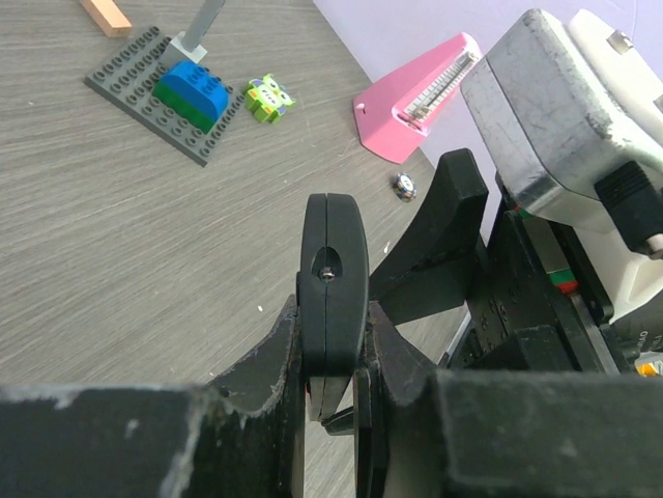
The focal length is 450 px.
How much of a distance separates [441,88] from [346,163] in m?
0.18

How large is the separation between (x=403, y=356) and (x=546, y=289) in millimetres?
67

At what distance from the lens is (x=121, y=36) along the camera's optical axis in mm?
468

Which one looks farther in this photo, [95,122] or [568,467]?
[95,122]

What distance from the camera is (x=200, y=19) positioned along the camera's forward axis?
444 mm

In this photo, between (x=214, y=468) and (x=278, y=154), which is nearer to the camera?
(x=214, y=468)

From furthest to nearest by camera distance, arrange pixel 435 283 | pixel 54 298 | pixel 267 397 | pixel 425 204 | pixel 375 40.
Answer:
pixel 375 40 > pixel 54 298 > pixel 435 283 > pixel 425 204 > pixel 267 397

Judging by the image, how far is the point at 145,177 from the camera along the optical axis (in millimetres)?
407

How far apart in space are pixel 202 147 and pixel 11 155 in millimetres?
160

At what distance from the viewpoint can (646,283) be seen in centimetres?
13.3

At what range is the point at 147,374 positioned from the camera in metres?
0.33

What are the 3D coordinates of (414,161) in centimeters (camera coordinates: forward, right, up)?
(77.9, 14.7, 15.3)

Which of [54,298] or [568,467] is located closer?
[568,467]

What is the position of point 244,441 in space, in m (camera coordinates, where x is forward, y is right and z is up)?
(0.048, -0.009, -0.021)

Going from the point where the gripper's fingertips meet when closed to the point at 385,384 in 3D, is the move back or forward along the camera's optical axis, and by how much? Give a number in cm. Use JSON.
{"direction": "back", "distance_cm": 7.4}

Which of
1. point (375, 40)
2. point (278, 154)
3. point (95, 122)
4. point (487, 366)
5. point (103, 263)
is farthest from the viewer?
point (375, 40)

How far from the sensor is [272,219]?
486 millimetres

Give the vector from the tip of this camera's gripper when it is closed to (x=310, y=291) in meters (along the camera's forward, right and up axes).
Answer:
(-0.063, -0.006, 0.011)

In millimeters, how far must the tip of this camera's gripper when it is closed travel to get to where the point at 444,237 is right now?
47

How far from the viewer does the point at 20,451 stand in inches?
1.24

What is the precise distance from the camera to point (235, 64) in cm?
57.3

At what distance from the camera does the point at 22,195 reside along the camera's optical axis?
1.087 feet

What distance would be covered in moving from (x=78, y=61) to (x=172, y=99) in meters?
0.09

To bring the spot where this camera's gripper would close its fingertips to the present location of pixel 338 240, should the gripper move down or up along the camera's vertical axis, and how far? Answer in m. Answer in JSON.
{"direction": "up", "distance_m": 0.021}

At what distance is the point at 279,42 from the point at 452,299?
0.58m

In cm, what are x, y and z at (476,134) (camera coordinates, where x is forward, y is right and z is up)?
(79.2, 26.0, 20.5)

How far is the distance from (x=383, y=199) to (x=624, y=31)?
1.413 ft
